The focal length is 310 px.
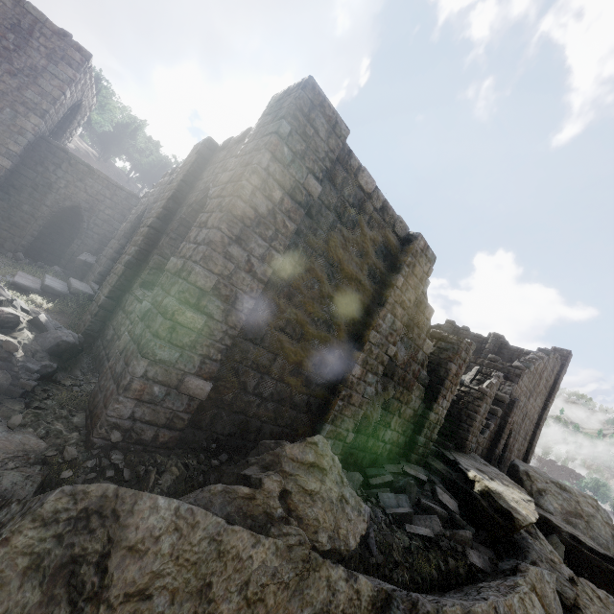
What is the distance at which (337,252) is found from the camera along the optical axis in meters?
7.09

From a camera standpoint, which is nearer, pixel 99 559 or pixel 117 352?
pixel 99 559

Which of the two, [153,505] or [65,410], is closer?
[153,505]

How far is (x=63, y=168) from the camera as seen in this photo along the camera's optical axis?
16312 millimetres

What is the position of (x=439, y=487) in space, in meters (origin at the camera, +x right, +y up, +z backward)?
(4.30, -5.86, -9.95)

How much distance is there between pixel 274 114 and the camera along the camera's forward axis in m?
5.82

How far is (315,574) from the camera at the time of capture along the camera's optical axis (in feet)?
14.5

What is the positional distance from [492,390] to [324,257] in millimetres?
13013

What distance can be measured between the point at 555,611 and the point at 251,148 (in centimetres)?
1304

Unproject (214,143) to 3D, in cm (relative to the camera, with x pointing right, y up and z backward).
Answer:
(-286, 505, -948)

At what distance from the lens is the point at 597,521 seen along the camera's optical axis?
16797mm

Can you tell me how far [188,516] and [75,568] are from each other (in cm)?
105

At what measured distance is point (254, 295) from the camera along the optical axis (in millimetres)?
5711

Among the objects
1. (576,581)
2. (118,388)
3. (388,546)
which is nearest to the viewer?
(118,388)

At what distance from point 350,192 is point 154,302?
15.6 feet

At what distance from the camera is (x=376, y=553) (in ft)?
21.4

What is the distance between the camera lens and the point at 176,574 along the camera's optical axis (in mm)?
3377

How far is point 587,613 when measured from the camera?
29.2ft

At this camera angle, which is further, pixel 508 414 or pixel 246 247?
pixel 508 414

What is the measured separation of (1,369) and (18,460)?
64.9 inches

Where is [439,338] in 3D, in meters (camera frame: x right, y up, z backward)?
(5.33, -1.25, -12.32)

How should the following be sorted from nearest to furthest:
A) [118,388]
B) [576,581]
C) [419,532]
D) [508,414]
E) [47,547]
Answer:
1. [47,547]
2. [118,388]
3. [419,532]
4. [576,581]
5. [508,414]

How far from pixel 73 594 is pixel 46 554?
0.44 m
